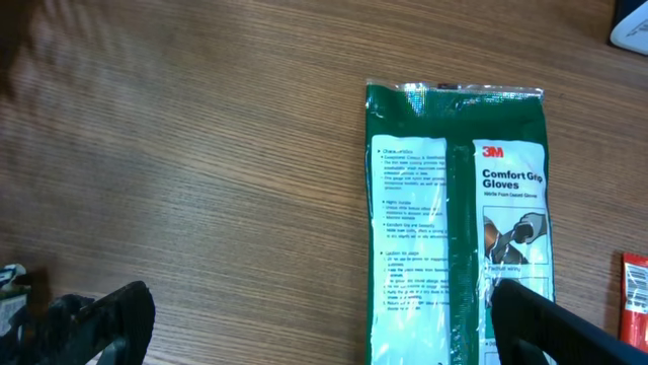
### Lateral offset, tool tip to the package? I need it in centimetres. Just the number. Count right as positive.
8.9

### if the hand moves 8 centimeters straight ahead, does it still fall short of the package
Yep.

